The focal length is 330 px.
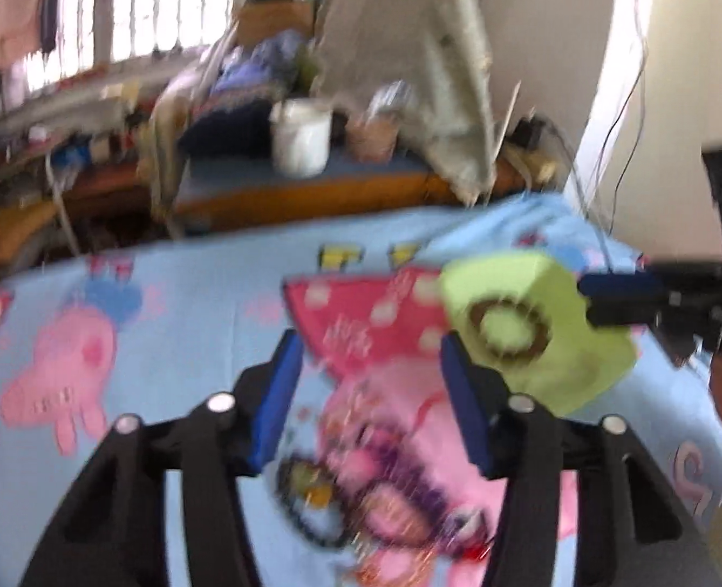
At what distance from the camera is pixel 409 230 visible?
0.45 meters

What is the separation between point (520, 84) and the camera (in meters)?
0.57

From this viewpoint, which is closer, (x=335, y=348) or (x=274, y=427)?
(x=274, y=427)

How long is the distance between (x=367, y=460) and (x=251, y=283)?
0.712 ft

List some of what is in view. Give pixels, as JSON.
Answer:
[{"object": "brown bead bracelet", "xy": [505, 331]}]

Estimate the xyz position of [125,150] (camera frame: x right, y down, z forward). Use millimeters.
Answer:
(-1259, -717, 1314)

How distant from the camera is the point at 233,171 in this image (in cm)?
45.7

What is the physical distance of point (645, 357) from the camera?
293 mm

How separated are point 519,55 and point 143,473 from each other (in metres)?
0.85

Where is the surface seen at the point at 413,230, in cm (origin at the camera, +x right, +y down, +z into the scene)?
(7.2, -8.7, 45.1)

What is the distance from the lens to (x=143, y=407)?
0.22 metres

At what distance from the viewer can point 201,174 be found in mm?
448

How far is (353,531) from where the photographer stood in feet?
0.59

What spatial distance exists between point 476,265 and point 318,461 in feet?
0.75

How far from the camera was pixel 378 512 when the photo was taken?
7.56 inches

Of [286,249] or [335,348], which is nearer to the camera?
[335,348]

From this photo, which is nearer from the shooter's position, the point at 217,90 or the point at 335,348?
the point at 335,348

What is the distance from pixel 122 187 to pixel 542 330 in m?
1.56
